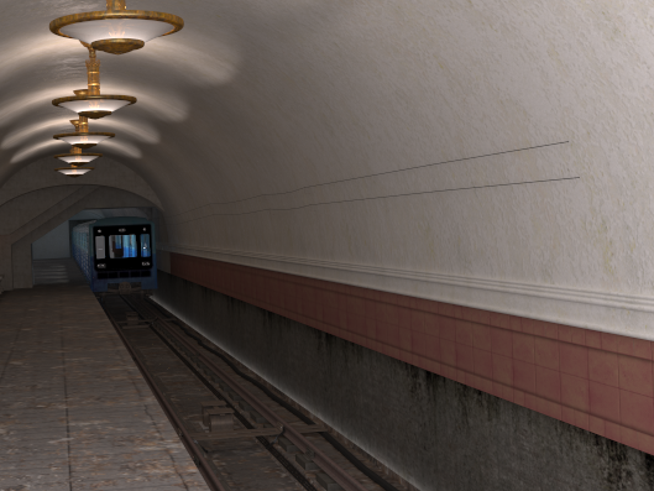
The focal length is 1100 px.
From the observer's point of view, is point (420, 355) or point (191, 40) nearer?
point (420, 355)

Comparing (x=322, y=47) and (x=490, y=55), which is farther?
(x=322, y=47)

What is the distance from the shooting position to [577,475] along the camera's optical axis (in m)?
7.81

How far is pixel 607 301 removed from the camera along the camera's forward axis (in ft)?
23.0

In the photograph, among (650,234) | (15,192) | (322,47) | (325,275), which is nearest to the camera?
(650,234)

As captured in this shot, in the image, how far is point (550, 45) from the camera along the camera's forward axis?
21.7 ft

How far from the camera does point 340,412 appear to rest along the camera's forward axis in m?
14.1

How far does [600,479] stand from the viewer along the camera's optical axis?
24.6ft

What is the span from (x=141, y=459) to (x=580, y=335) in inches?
130

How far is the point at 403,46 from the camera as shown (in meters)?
8.47

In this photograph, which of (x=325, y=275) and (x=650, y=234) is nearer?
(x=650, y=234)

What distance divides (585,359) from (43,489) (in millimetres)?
3710

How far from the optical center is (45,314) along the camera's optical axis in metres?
22.5

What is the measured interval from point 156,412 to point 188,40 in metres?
4.36

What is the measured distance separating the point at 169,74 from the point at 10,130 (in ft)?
21.1

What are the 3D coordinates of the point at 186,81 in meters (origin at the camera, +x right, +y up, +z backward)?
(-1.92, 2.24, -14.81)

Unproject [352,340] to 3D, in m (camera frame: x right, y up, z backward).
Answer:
(0.29, -1.11, -12.98)

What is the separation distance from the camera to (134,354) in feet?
71.8

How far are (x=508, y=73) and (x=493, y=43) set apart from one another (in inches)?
9.2

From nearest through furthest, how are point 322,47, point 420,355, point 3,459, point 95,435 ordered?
point 3,459
point 95,435
point 322,47
point 420,355

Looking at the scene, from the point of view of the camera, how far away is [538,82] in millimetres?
7031

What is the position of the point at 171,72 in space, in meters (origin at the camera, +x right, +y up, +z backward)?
(-2.09, 2.33, -14.57)

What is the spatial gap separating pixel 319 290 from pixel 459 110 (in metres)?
6.38
